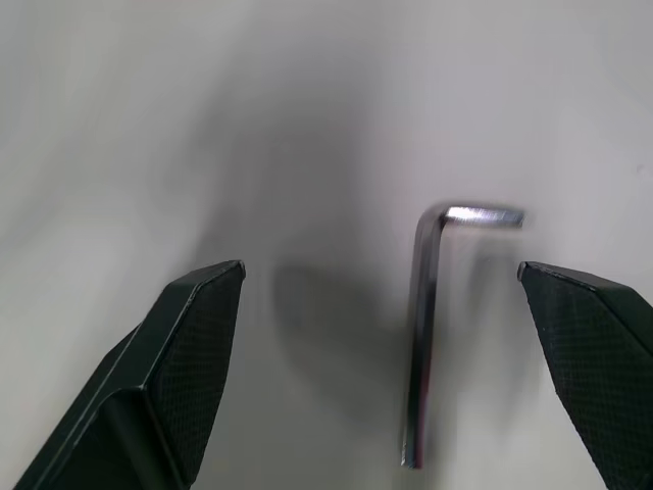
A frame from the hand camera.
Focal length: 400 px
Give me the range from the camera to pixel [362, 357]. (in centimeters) 10.5 centimeters.
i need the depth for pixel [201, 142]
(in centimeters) 12.3 centimeters.
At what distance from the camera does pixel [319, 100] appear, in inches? 5.0 inches.
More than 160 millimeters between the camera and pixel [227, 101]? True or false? False.
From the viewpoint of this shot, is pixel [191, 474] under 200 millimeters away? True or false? True.
